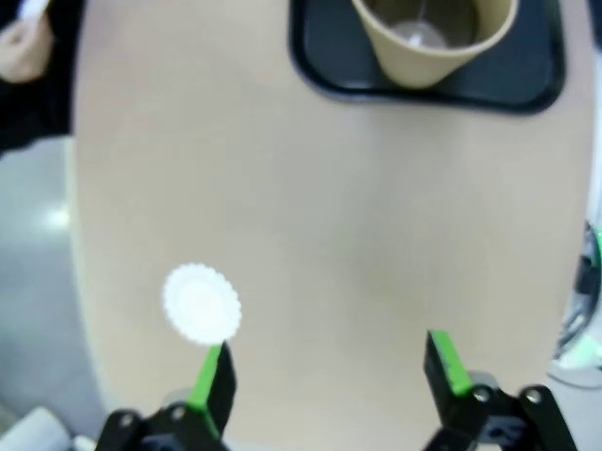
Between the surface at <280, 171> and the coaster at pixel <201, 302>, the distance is 177 mm.
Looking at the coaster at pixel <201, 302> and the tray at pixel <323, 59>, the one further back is the coaster.
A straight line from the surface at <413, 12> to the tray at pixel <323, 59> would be 99 mm long.
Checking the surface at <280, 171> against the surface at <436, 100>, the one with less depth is the surface at <436, 100>.
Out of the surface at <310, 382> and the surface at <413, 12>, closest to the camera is the surface at <413, 12>.
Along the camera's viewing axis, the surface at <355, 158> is 320 mm out.
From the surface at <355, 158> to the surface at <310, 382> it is 253 mm.
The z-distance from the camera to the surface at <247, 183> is 348 mm.
